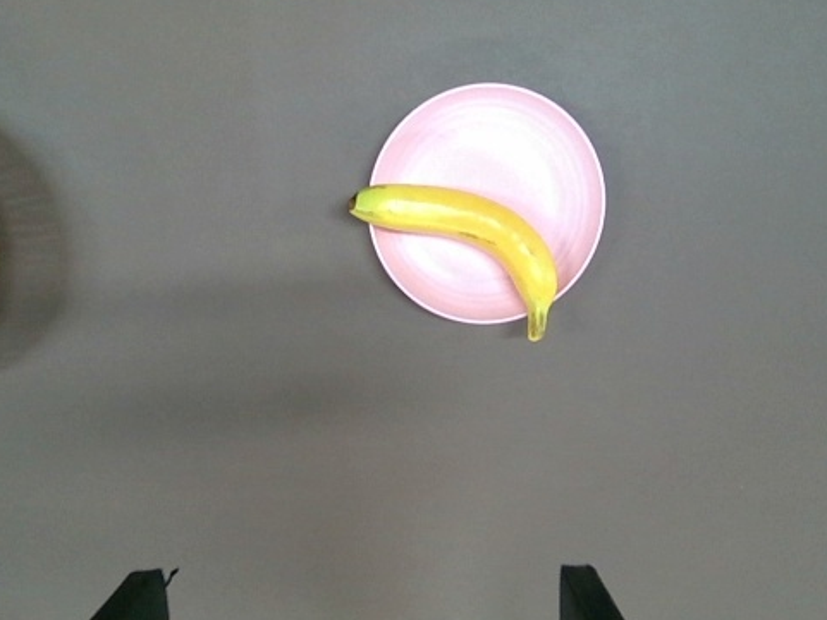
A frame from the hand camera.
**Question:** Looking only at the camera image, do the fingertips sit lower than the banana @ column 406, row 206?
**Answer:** Yes.

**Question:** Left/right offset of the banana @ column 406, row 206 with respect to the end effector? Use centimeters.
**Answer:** Relative to the jaws, the side-to-side position of the banana @ column 406, row 206 is 1.3 cm right.

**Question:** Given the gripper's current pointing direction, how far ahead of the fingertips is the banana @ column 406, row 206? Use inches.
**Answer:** To be level with the banana @ column 406, row 206, the gripper must still advance 14.9 in.

